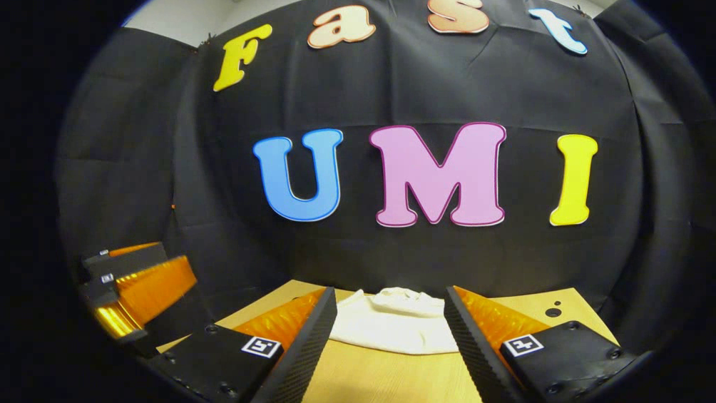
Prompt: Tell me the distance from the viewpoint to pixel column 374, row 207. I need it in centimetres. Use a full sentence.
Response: The range from the camera to pixel column 374, row 207 is 65.9 cm.

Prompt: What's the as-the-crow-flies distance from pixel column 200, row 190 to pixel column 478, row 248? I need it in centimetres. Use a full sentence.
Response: The Euclidean distance from pixel column 200, row 190 to pixel column 478, row 248 measures 97.8 cm.

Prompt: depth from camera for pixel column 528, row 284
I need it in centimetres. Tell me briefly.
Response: Pixel column 528, row 284 sits 56.6 cm from the camera.

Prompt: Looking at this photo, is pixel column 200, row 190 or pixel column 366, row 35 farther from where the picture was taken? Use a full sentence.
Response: Looking at pixel column 200, row 190 and pixel column 366, row 35, the one further back is pixel column 200, row 190.

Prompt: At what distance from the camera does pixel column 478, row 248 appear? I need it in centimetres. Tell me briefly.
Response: The depth at pixel column 478, row 248 is 59.6 cm.

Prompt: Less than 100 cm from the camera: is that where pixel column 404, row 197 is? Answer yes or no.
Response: Yes.

